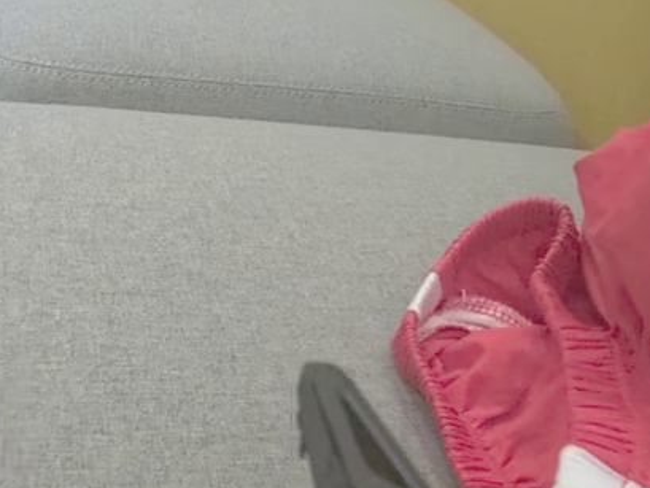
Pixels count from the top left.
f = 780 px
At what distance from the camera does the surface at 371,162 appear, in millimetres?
429mm
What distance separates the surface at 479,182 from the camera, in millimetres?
438mm
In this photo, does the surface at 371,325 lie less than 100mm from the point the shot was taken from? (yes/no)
No
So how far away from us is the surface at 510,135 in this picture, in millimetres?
735mm
